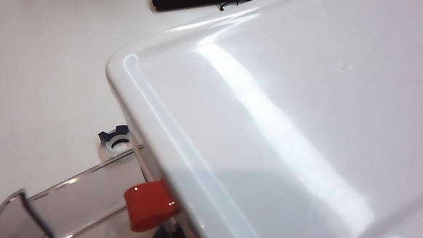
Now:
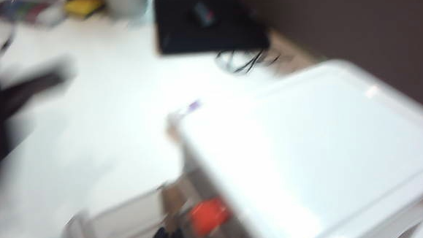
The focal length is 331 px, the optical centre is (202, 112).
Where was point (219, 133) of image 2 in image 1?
[169, 73]
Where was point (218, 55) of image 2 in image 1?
[220, 7]
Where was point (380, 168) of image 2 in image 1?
out of view
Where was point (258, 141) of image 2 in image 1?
[234, 83]
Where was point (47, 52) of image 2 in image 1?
[31, 17]
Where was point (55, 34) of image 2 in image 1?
out of view
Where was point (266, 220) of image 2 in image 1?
[231, 223]
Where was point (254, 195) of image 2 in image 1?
[215, 175]
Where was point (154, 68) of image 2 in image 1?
[148, 25]
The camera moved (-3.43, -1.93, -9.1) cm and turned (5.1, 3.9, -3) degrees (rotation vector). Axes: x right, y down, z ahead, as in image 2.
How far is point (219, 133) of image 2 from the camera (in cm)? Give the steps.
Same point in image 1: (169, 73)
Lens distortion: small
With the camera's turn undone = (169, 73) rotated by (-5.1, -3.9, 3) degrees = (148, 100)
Parallax in x = 148 - 219 = -71 px
Pixels from centre = 148 - 202 = -54 px
Depth = (focal length · move right - pixels from centre · move ahead) / parallax = (331 · (-3.43) - (-54) · (-9.1)) / (-71) = (-1135.33 - 491.4) / (-71) = -1626.73 / (-71) = 22.9 cm
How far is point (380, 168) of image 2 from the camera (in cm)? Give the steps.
Same point in image 1: out of view, so can't triangulate
Depth ≈ 20.8 cm
